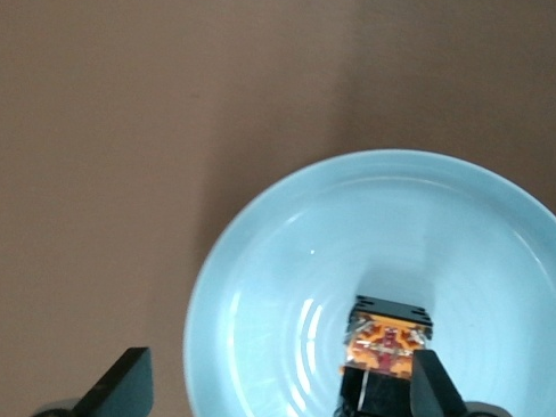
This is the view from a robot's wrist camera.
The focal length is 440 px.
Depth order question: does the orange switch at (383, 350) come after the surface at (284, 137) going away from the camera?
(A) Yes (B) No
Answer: B
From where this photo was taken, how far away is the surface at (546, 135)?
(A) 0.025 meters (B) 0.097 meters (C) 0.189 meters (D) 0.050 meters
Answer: C
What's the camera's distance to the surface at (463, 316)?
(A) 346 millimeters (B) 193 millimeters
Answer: B
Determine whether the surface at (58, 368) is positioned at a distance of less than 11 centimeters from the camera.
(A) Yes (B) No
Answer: B
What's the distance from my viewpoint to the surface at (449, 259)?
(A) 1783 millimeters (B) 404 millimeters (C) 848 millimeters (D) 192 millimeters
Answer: D
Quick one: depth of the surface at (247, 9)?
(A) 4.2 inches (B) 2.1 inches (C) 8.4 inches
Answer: C
